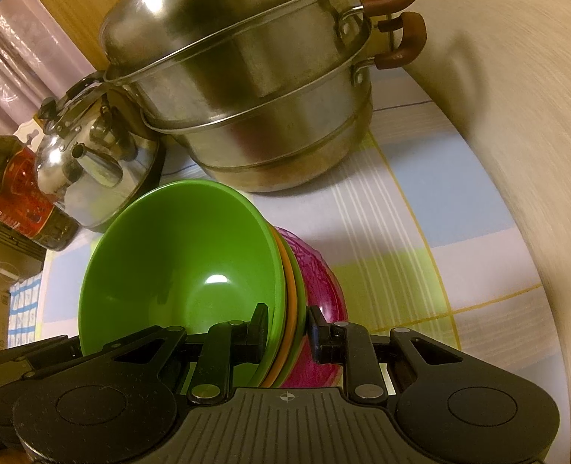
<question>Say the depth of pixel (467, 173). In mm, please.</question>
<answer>Roughly 282 mm from the viewpoint.</answer>
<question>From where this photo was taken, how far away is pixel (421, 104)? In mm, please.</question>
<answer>Maybe 350 mm.</answer>
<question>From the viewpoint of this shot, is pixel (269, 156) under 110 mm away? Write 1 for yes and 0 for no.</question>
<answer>0</answer>
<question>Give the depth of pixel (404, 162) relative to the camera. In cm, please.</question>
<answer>Looks like 31.6 cm.</answer>
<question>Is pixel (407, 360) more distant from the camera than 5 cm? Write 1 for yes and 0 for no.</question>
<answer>1</answer>
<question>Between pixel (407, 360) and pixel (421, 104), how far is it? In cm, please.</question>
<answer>That's roughly 40.1 cm.</answer>
